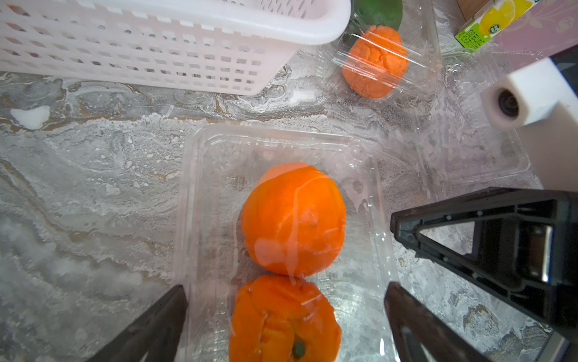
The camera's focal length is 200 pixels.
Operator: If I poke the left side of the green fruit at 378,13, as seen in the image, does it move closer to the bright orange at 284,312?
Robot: No.
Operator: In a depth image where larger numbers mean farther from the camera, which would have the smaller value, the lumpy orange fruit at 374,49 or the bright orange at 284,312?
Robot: The bright orange.
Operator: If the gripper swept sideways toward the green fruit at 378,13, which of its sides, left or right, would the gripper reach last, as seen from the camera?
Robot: Right.
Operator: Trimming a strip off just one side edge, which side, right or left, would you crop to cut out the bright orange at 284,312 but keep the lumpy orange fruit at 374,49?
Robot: Left.
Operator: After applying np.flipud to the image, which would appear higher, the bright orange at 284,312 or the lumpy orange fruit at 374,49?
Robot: The bright orange.
